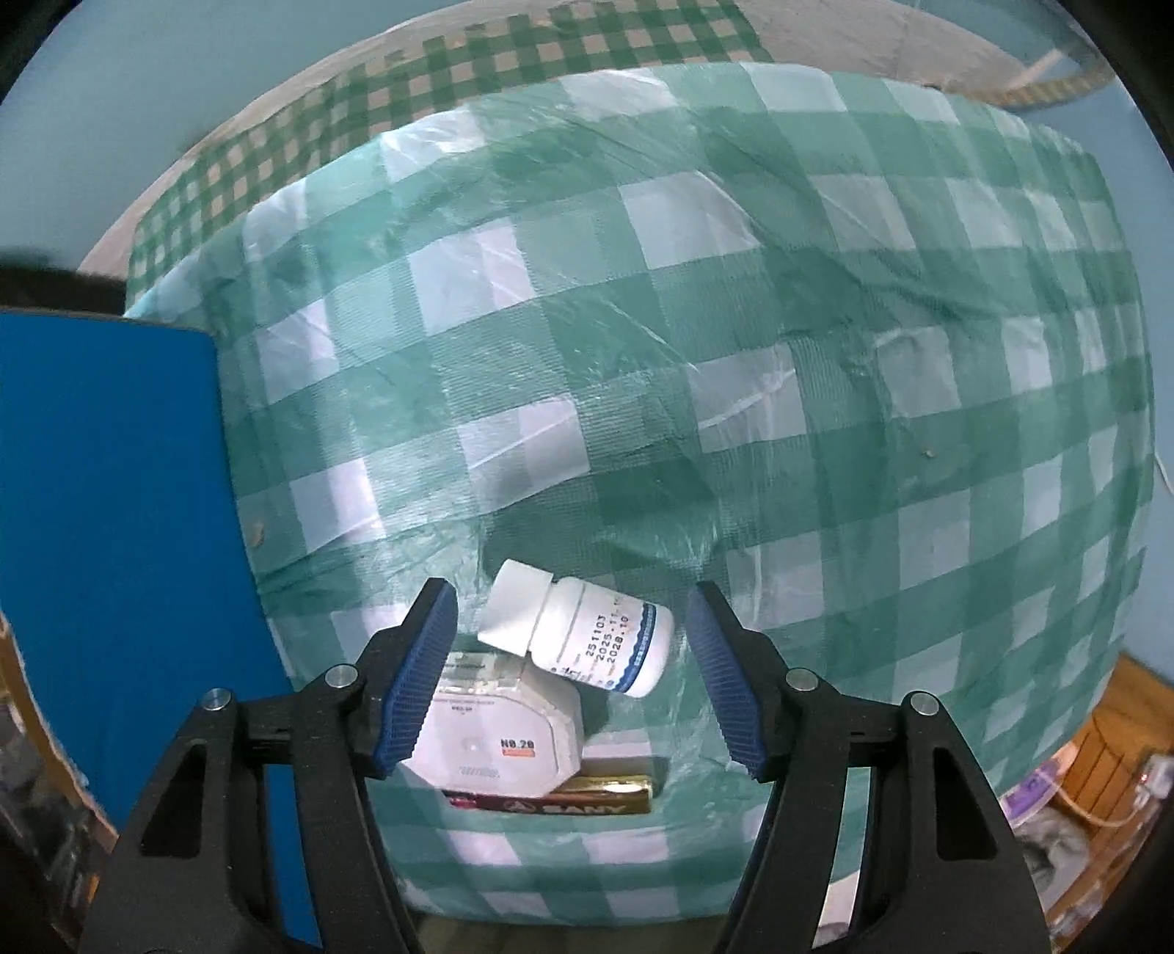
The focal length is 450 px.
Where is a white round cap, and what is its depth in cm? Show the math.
Pixel: (515, 601)
Opposite edges: (498, 648), (528, 565)
Size in pixels = √((528 − 498)² + (648 − 565)²) = 88 px
True size ≈ 2.4 cm
Distance from the camera = focal length × true size ÷ size in pixels = 450 × 2.4 ÷ 88 = 12.3 cm
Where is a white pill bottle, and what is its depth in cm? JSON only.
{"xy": [588, 634], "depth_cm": 10.8}
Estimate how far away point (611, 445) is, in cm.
12.8
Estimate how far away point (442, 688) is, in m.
0.12
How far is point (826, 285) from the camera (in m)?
0.11
